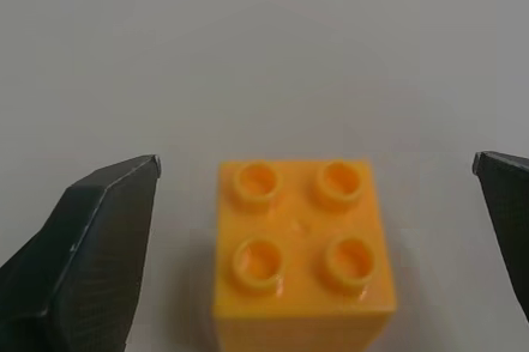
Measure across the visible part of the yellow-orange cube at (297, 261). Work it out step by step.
Real span ≈ 3.2 cm
Opposite edges: (217, 262), (388, 260)
Span in the image = √((388 − 217)² + (262 − 260)²) = 171 px
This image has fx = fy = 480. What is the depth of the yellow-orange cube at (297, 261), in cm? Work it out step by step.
Distance from the camera = focal length × real span / span in the image = 480 × 3.2 / 171 = 9.0 cm
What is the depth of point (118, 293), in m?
0.073
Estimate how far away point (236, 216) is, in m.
0.092
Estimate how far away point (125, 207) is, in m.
0.077
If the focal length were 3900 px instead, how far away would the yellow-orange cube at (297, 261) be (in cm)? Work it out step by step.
Distance from the camera = focal length × real span / span in the image = 3900 × 3.2 / 171 = 73.0 cm
